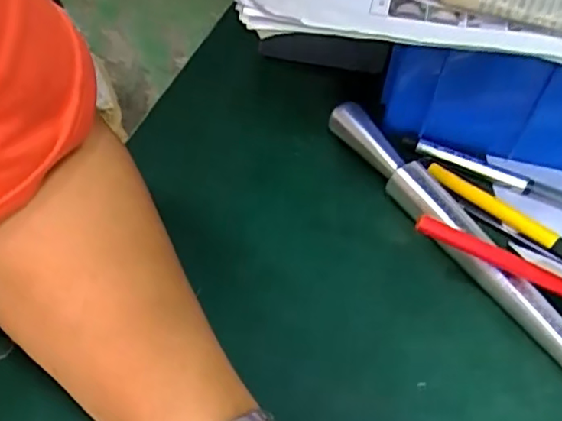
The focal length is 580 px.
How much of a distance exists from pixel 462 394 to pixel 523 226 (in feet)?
0.376

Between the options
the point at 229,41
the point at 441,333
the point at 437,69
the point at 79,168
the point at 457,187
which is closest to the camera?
the point at 79,168

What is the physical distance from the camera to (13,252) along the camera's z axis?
0.231 metres

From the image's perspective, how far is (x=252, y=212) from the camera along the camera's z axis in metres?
0.342

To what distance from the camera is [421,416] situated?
257mm

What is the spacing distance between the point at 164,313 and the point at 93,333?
1.11 inches

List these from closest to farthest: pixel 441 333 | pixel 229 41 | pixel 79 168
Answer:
pixel 79 168, pixel 441 333, pixel 229 41

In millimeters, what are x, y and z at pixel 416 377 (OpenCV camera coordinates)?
(63, 79, 270)

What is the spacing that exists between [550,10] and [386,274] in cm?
14.4

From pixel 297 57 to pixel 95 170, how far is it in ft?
0.697

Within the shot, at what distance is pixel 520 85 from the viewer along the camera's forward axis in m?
0.326

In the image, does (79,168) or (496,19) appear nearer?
(79,168)

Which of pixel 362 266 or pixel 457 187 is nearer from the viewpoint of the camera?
pixel 362 266

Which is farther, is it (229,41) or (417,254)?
(229,41)

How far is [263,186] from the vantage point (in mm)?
357

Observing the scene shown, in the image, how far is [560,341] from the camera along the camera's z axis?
10.99 inches

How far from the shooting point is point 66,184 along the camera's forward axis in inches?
9.50

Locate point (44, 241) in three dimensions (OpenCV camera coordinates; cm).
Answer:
(-9.5, 1.3, 22.6)

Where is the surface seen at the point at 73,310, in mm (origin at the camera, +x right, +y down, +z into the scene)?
(-81, 39, 217)

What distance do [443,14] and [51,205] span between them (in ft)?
0.683

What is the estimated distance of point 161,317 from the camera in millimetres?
221

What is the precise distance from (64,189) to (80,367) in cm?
7.5

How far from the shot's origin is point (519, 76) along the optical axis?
0.319m
